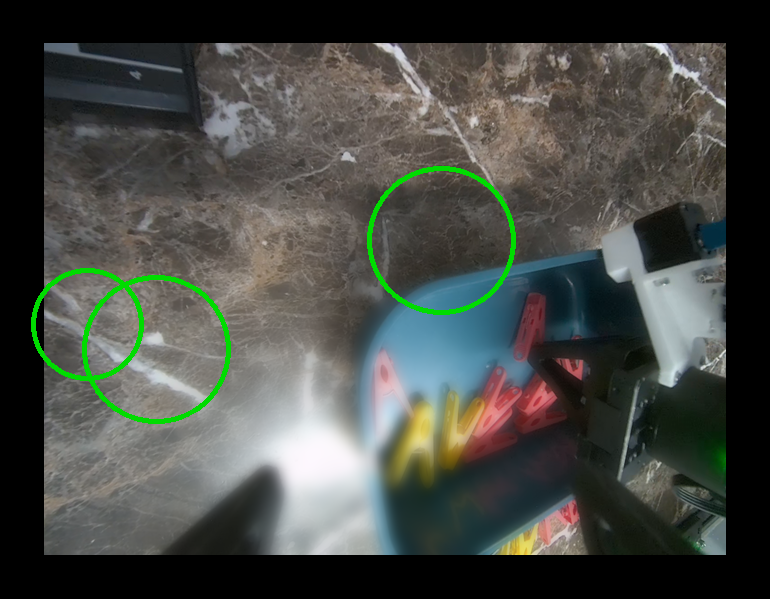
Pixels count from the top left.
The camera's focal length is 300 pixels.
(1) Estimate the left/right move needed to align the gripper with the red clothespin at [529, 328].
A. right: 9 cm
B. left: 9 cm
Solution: A
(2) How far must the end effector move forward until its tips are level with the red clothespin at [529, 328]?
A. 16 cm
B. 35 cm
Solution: A
